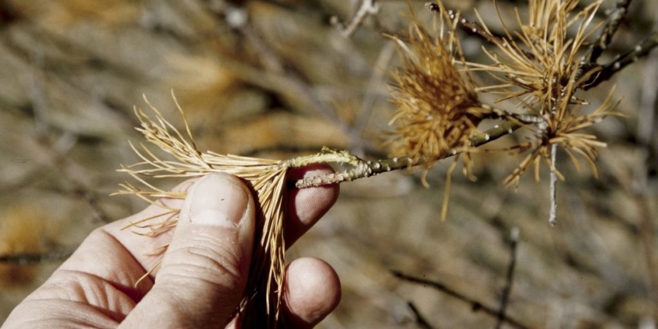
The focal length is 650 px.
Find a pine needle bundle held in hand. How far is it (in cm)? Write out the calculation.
Position in the image: (227, 164)
Endpoints: (135, 112), (284, 263)
Size in pixels = √((284 - 135)² + (263 - 112)²) = 212 px
Actual size ≈ 6.1 cm
Depth = focal length · actual size / size in pixels = 650 · 6.1 / 212 = 18.7 cm
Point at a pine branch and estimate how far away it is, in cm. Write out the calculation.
Position in the image: (400, 162)
Endpoints: (297, 186), (520, 127)
Size in pixels = √((520 - 297)² + (186 - 127)²) = 231 px
Actual size ≈ 5.7 cm
Depth = focal length · actual size / size in pixels = 650 · 5.7 / 231 = 16.0 cm
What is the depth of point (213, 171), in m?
0.19
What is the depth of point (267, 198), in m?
0.19
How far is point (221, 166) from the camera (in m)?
0.19
